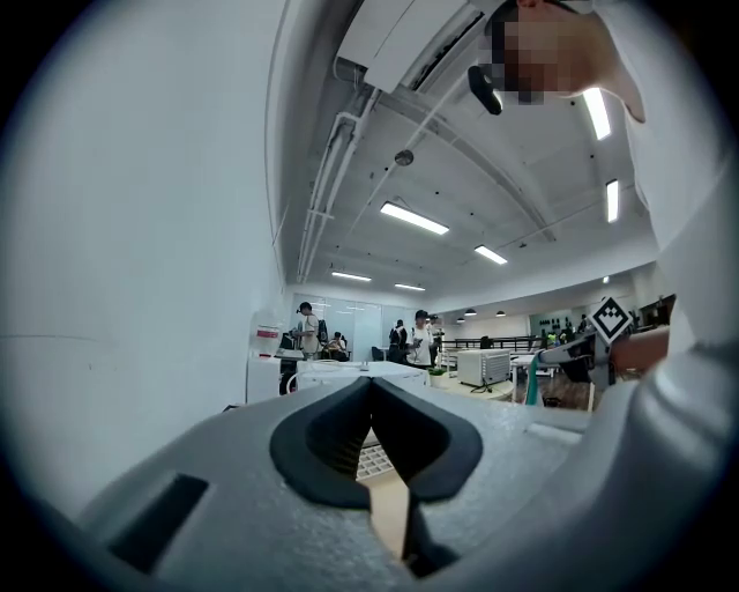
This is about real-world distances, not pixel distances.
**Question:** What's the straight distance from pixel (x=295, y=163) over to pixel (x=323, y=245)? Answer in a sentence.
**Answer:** The segment joining pixel (x=295, y=163) and pixel (x=323, y=245) has a length of 3.30 m.

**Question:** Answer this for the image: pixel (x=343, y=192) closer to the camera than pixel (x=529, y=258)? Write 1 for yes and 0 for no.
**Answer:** 1

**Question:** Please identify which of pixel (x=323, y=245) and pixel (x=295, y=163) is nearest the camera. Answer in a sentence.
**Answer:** In this photo, of pixel (x=323, y=245) and pixel (x=295, y=163), the one closer to the camera is pixel (x=295, y=163).

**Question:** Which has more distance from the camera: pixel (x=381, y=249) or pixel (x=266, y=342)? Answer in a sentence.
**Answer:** Given pixel (x=266, y=342) and pixel (x=381, y=249), the farther one from the lens is pixel (x=381, y=249).

